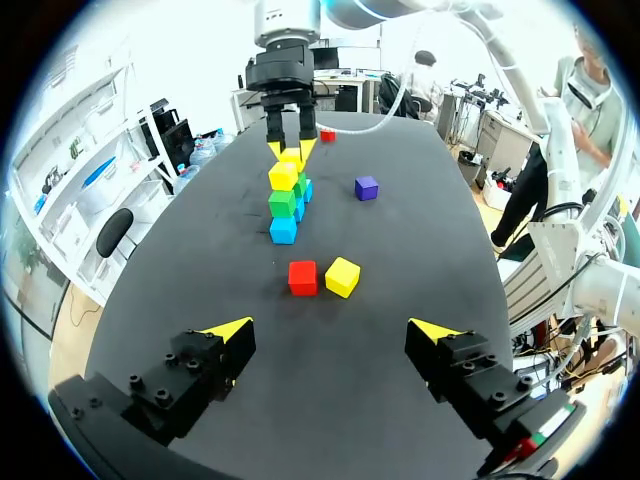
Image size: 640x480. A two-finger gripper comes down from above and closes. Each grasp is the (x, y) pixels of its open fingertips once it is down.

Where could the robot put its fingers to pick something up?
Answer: [[324, 272], [362, 291]]

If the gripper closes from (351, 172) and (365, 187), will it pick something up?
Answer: No

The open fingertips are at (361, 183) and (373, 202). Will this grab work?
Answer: Yes

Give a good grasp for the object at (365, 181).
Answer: [[352, 182], [372, 206]]

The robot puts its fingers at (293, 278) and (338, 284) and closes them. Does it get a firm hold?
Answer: No

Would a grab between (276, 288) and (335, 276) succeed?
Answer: No

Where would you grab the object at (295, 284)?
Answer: [[302, 258], [309, 310]]

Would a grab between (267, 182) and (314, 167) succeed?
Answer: Yes

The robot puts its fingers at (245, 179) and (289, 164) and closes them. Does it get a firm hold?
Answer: No

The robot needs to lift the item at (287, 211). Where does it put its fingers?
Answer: [[264, 190], [314, 168]]

